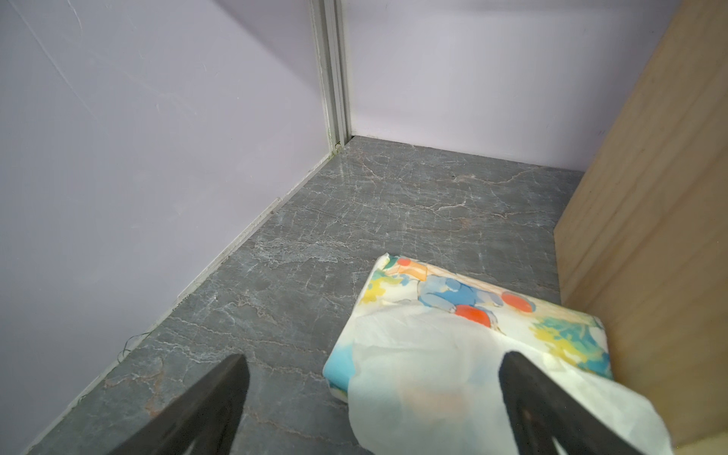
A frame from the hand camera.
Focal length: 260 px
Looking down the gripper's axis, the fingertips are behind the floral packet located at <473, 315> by 0.04 meters.
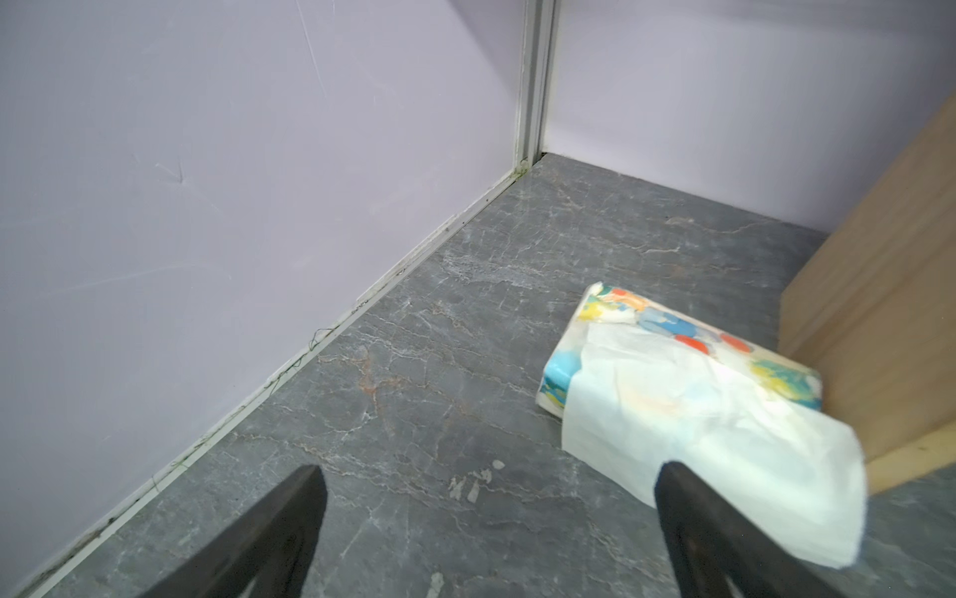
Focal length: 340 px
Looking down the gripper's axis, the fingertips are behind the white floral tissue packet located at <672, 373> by 0.08 meters.
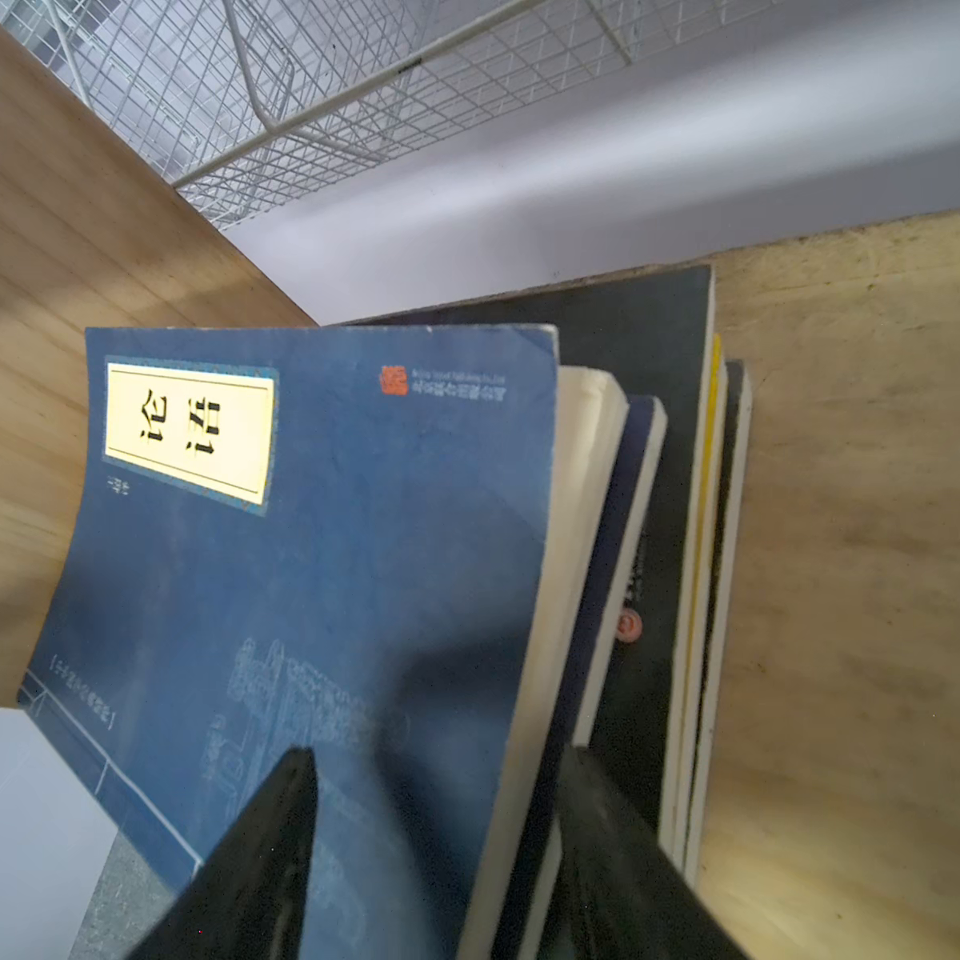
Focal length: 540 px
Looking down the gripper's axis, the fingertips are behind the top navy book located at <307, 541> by 0.04 meters.
